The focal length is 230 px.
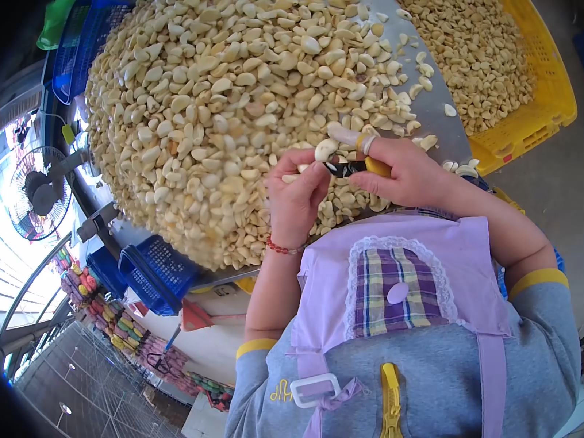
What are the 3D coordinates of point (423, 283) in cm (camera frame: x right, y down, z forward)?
(10.7, 5.3, 15.7)

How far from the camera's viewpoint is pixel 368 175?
0.718 feet

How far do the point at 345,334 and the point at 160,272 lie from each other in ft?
1.816

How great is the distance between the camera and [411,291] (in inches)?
6.00

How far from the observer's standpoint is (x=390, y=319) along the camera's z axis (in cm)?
13.8

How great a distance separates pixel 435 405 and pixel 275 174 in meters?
0.291

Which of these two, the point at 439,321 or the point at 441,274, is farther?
the point at 441,274

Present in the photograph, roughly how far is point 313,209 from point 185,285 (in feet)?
1.591

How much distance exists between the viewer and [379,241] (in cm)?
24.1

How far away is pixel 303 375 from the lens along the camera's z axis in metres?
0.157

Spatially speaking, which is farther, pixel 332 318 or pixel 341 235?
pixel 341 235

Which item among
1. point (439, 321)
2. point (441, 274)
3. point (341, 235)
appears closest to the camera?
point (439, 321)

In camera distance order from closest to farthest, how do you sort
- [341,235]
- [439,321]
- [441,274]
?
[439,321], [441,274], [341,235]

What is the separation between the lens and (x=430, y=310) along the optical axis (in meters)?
0.131

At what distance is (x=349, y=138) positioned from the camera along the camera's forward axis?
0.217 meters

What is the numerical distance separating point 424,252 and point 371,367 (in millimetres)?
130

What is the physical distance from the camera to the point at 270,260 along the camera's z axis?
31.5cm

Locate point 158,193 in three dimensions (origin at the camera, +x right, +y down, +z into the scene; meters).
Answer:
(-0.227, -0.044, 0.329)

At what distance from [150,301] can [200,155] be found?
27.37 inches

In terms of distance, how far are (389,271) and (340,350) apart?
0.083 metres

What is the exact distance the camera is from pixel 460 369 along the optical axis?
105 mm

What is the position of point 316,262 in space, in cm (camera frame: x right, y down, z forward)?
(2.5, 4.5, 23.1)

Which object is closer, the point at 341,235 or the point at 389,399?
the point at 389,399
